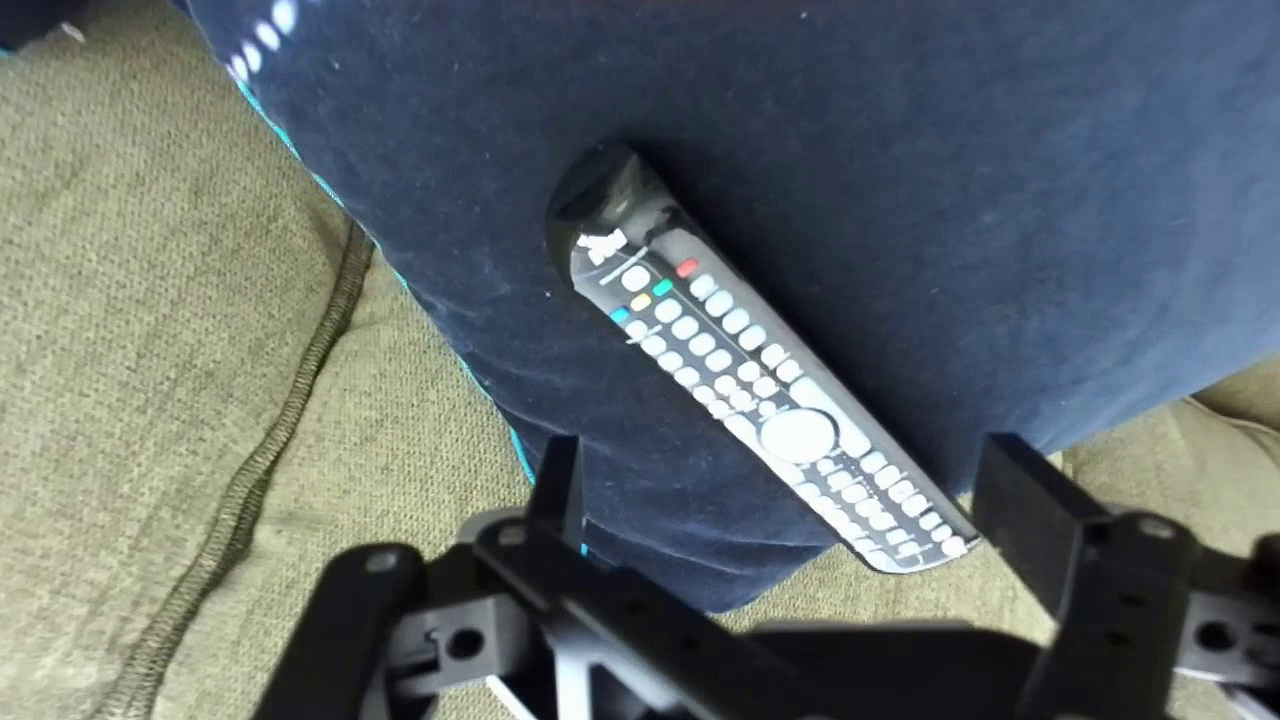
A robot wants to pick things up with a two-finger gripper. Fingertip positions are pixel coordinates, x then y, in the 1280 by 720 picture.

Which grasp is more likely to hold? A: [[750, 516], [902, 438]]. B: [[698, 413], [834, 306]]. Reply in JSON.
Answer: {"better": "B", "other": "off_balance"}

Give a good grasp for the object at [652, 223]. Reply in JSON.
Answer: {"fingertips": [[713, 427], [860, 340]]}

